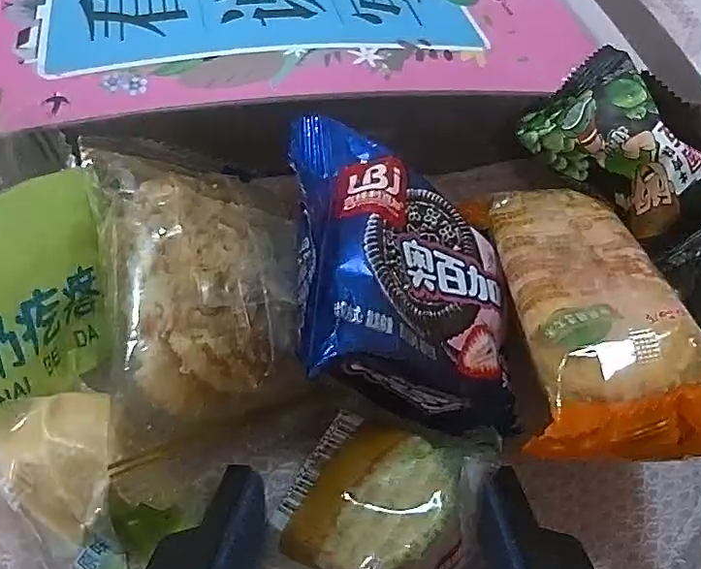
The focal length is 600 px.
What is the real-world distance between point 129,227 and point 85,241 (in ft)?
0.039

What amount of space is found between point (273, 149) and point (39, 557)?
11.4 cm

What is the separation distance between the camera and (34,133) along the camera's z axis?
0.120 metres

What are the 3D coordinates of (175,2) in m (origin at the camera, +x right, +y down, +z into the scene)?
(-0.065, -0.105, 0.199)

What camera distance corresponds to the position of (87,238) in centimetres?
11.8

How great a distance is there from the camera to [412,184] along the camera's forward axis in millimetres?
134

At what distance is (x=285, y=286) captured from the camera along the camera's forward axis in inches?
4.86

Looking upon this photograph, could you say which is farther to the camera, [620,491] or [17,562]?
[620,491]

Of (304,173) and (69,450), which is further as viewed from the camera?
(304,173)

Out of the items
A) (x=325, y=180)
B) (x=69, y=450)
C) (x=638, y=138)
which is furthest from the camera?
(x=638, y=138)

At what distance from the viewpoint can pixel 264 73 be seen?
18.6cm

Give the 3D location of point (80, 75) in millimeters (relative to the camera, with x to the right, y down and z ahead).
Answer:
(-88, -69, 173)

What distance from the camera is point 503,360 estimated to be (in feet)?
0.423

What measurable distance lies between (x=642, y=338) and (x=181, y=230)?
92 mm

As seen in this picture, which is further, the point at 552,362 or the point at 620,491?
the point at 620,491

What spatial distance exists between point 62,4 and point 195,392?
16.9 cm

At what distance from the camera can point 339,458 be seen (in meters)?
0.116

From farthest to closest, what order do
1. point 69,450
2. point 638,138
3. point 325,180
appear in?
point 638,138, point 325,180, point 69,450

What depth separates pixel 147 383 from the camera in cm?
10.6

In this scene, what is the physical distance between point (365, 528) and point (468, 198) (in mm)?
108

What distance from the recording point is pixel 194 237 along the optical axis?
117 mm

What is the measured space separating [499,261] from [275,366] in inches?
2.42

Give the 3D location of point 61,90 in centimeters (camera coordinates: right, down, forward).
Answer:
(-9.2, -6.3, 16.8)
